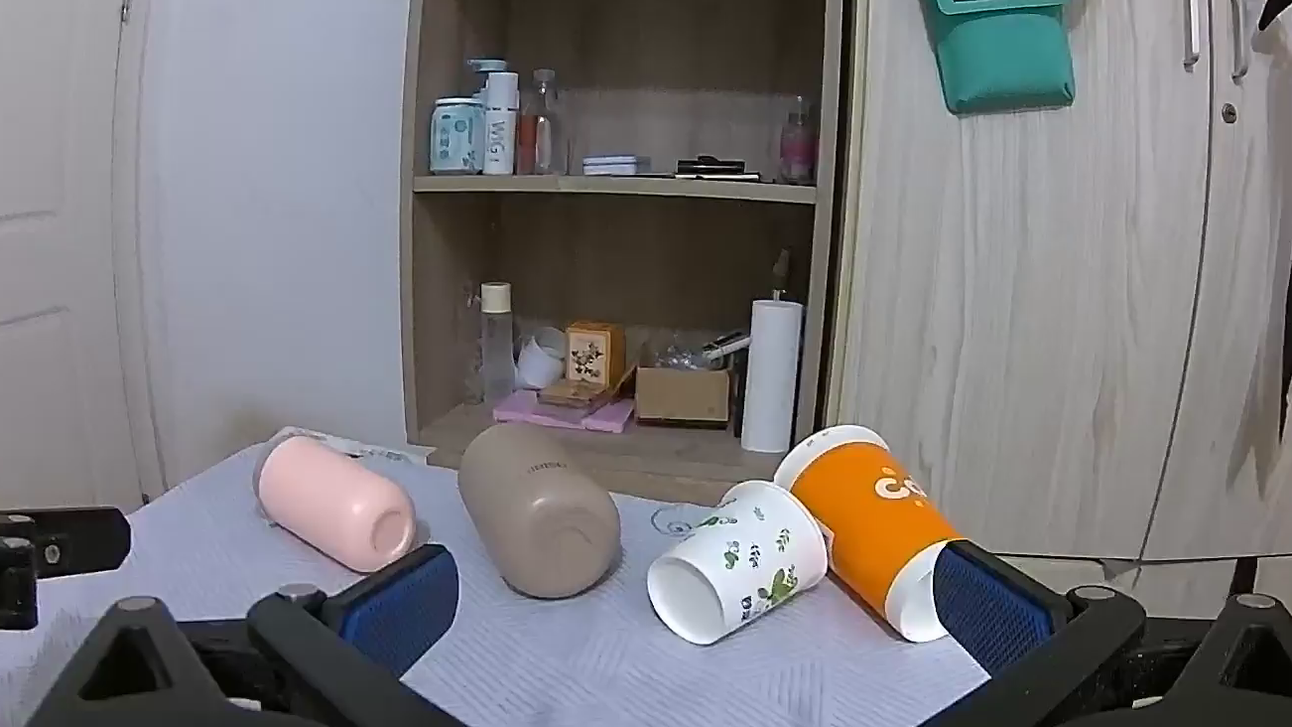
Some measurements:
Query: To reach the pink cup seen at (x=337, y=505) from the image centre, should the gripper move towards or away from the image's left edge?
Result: towards
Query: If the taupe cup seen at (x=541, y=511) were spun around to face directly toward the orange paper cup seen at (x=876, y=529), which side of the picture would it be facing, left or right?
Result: right
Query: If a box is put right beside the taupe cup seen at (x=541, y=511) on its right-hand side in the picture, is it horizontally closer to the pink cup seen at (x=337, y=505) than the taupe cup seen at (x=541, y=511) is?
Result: no
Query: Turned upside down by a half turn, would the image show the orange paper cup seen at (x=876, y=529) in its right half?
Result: no
